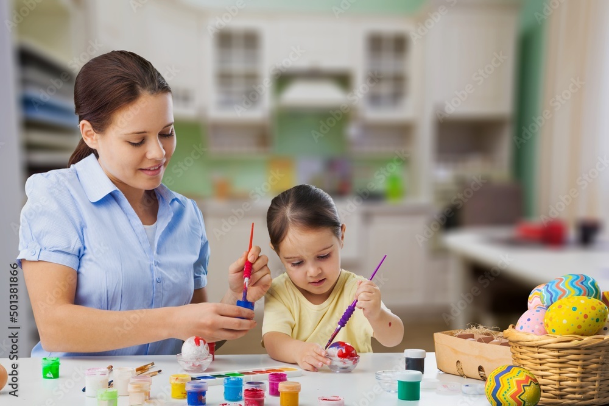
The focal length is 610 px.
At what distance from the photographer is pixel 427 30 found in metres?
5.02

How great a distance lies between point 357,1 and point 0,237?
12.5ft

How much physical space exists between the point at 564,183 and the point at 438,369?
3.81m

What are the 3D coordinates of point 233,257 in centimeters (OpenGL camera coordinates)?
(-54, -42, -470)

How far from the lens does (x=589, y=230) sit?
116 inches

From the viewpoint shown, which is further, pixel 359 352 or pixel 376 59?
pixel 376 59

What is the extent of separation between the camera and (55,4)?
314cm

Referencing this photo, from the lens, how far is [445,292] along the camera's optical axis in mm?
5020

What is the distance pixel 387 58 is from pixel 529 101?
1.25 meters

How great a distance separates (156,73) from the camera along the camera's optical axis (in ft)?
4.17

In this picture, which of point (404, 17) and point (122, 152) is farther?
point (404, 17)

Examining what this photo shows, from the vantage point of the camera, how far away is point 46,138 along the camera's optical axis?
297 cm

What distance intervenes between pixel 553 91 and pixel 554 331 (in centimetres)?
413

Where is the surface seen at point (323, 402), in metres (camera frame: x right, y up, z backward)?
(0.03, -0.29, -0.90)

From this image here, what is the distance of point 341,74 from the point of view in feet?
17.0

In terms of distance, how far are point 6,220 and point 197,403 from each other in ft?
6.08

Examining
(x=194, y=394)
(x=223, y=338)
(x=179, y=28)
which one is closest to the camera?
(x=194, y=394)

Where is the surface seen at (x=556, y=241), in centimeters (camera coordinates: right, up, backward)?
(120, -18, -292)

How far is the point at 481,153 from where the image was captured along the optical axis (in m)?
5.41

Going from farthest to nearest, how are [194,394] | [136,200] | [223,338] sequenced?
[136,200]
[223,338]
[194,394]

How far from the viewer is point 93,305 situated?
1.22m

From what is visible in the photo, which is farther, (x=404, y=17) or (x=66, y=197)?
(x=404, y=17)

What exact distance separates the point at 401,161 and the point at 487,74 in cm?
102
